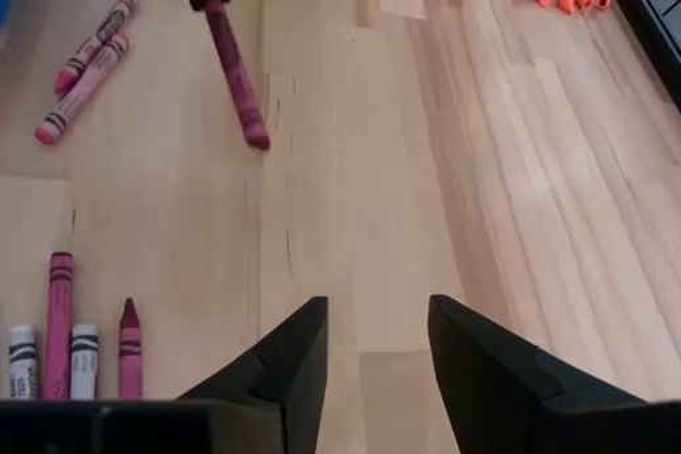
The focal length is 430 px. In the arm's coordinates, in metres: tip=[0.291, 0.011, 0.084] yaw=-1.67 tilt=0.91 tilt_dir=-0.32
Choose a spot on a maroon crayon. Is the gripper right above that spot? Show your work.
Maroon crayon: pixel (243, 96)
Where the gripper would land: (310, 382)
Error right in the image: about -0.044 m
Error up in the image: about 0.082 m
Image right, in the arm's axes = (cos(yaw), sin(yaw)) = (cos(-1.67), sin(-1.67)) = (-0.099, -0.995)
Image up, in the arm's axes = (-sin(yaw), cos(yaw)) = (0.995, -0.099)
Move = error right * image right + error up * image up = -0.044 * (-0.099, -0.995) + 0.082 * (0.995, -0.099) = (0.086, 0.036) m
New position = tip + move = (0.291, 0.011) + (0.086, 0.036) = (0.377, 0.047) m
Length of the move = sqrt(0.086^2 + 0.036^2) = 0.093 m
Lined up (within 0.02 m)? 0.093 >= 0.02, so no
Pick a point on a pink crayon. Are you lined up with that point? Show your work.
Pink crayon: pixel (51, 128)
Where the gripper would land: (310, 382)
Error right in the image: about -0.136 m
Error up in the image: about 0.110 m
Image right, in the arm's axes = (cos(yaw), sin(yaw)) = (cos(-1.67), sin(-1.67)) = (-0.099, -0.995)
Image up, in the arm's axes = (-sin(yaw), cos(yaw)) = (0.995, -0.099)
Move = error right * image right + error up * image up = -0.136 * (-0.099, -0.995) + 0.110 * (0.995, -0.099) = (0.123, 0.124) m
New position = tip + move = (0.291, 0.011) + (0.123, 0.124) = (0.414, 0.135) m
Length of the move = sqrt(0.123^2 + 0.124^2) = 0.175 m
Lined up (within 0.02 m)? 0.175 >= 0.02, so no
